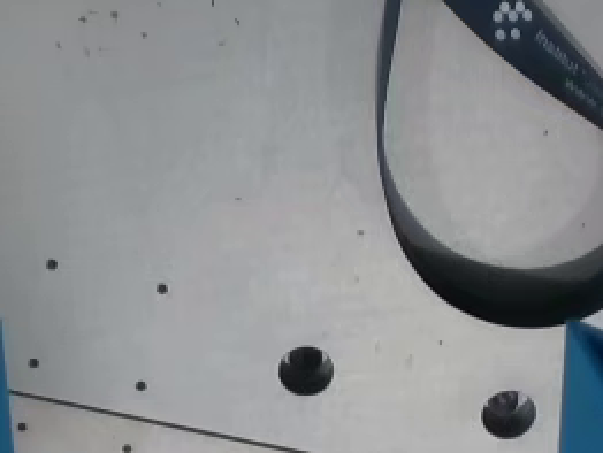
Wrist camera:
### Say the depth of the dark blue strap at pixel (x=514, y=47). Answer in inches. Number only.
16.5

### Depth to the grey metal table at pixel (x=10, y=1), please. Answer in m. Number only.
0.421

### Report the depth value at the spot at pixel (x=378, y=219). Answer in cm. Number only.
44.7

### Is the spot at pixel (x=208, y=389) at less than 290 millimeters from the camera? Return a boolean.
false

